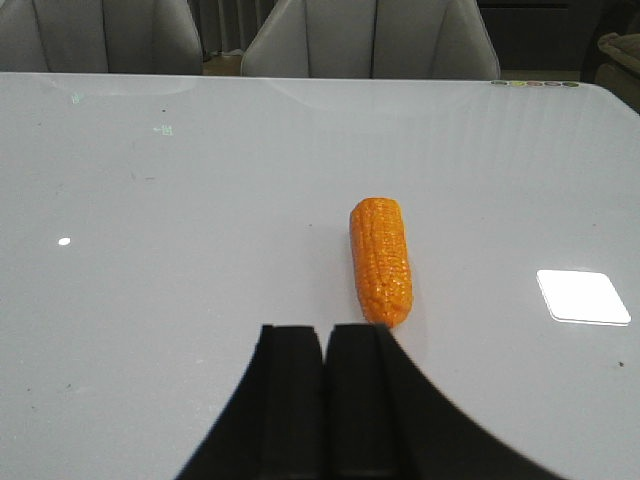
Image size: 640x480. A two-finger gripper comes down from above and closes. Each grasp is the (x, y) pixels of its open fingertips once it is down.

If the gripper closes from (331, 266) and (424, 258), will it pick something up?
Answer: Yes

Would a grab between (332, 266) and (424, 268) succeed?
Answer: Yes

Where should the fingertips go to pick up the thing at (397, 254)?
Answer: [[339, 269], [418, 270]]

